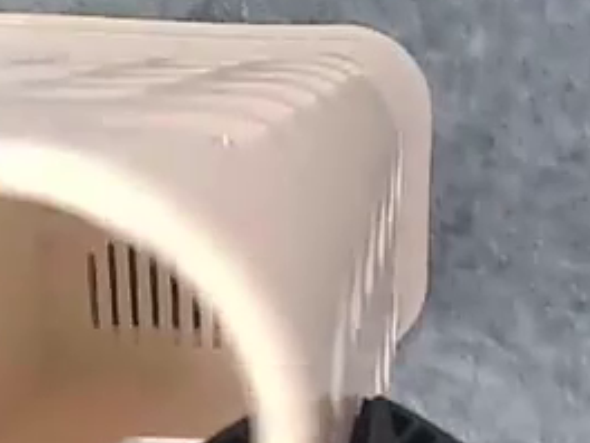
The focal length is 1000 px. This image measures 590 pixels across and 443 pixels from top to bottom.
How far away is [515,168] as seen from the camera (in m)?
0.233

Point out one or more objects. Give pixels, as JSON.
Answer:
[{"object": "basket", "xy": [14, 236]}]

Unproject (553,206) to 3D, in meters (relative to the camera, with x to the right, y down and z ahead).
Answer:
(0.060, -0.004, 0.231)

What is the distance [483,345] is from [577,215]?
38mm

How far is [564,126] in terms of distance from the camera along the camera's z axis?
233 millimetres

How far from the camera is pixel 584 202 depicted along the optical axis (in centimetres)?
23.0

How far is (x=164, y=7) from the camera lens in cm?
25.0

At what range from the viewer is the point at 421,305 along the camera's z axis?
0.233 metres

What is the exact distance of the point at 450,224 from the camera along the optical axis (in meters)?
0.234

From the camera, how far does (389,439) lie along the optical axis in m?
0.122

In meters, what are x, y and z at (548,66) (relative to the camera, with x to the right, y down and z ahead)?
(0.060, -0.037, 0.235)

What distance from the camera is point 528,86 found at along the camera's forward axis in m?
0.235
